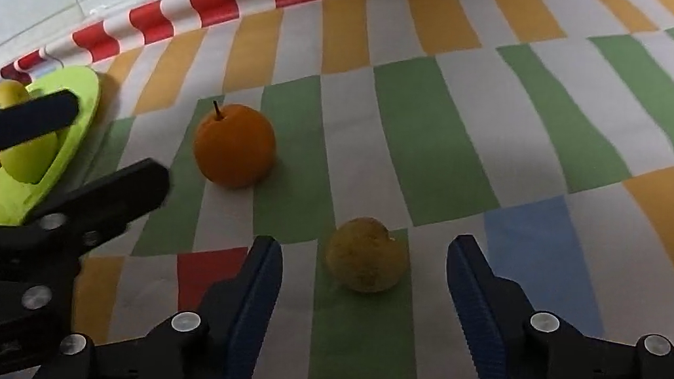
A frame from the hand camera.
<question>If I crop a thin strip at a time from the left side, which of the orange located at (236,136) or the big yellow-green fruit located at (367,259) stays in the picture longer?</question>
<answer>the big yellow-green fruit</answer>
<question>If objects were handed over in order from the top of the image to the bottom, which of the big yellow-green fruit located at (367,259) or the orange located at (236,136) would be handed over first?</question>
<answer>the orange</answer>
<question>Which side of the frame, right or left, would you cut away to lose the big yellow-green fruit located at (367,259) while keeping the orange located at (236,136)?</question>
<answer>right</answer>
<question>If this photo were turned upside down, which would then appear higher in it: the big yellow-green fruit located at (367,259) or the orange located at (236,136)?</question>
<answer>the big yellow-green fruit</answer>
